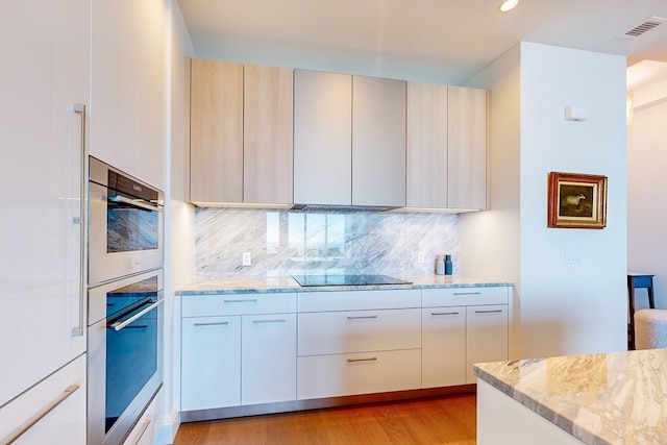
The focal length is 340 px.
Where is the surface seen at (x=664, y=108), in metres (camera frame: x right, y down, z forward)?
(3.69, -1.27, 3.79)

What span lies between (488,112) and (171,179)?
8.38 feet

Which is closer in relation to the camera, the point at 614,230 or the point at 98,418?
the point at 98,418

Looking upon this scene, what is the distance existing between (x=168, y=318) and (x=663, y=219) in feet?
16.6

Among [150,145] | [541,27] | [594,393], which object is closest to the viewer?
[594,393]

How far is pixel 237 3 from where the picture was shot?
213 cm

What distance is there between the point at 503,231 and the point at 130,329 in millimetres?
2608

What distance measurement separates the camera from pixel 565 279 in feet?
8.74

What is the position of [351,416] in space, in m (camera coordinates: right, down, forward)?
(0.12, 1.31, 2.30)

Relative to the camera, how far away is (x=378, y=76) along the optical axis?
125 inches

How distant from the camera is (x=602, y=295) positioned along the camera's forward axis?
2.75 m

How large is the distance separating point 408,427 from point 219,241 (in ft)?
6.31

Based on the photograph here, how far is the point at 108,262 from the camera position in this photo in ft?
4.17

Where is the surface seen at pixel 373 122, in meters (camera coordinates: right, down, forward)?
(0.32, -0.79, 2.68)

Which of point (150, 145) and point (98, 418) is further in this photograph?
point (150, 145)

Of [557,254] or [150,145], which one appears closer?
[150,145]

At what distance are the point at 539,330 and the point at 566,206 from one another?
99 cm

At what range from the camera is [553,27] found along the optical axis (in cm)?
240

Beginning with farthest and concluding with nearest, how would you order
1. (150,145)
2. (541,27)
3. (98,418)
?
(541,27) → (150,145) → (98,418)

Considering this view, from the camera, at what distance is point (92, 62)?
1.12 meters

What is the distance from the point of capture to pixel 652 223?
392 cm

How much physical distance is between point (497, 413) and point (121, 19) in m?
1.90

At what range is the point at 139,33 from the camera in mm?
1554
